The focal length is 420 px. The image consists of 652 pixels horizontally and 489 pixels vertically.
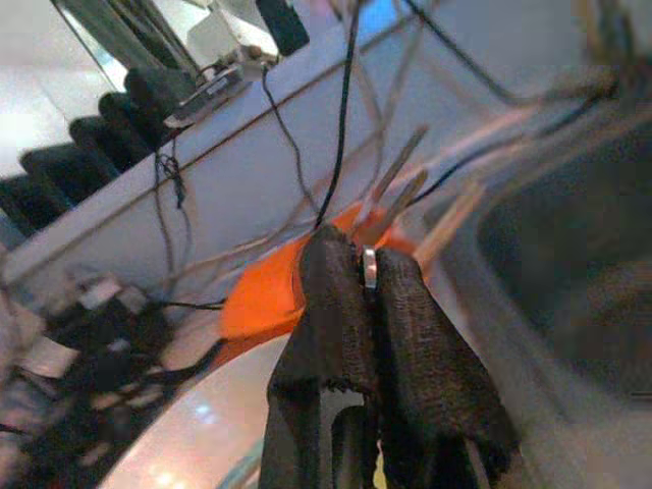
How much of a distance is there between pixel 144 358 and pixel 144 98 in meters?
0.341

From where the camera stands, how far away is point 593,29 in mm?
416

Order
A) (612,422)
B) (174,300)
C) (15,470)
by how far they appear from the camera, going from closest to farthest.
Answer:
(612,422) → (15,470) → (174,300)

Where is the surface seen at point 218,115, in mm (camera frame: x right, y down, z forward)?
(-132, -155, 489)

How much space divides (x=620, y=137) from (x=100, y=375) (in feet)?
2.100

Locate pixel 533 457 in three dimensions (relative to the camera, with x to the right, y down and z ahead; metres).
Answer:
(0.086, 0.090, 0.170)

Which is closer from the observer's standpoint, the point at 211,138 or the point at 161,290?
the point at 211,138

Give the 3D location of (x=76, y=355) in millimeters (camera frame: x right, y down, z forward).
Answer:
(-318, 139, 512)

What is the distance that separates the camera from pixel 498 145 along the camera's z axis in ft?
1.575

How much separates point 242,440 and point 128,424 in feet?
0.713

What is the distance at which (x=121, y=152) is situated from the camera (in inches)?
23.34

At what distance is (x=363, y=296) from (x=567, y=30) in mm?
492

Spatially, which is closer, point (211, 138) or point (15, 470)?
point (15, 470)

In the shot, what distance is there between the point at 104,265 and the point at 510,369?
0.583 meters

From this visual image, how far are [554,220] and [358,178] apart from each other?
22.0 cm

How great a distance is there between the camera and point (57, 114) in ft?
2.882

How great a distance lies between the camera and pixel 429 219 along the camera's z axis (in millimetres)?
446

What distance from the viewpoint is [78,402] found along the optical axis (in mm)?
382

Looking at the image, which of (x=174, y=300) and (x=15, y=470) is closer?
(x=15, y=470)

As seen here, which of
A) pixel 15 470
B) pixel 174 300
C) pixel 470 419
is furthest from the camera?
pixel 174 300

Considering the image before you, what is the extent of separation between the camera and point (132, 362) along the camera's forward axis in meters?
0.513

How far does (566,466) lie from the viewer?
16.1 centimetres

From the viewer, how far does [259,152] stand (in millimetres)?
500
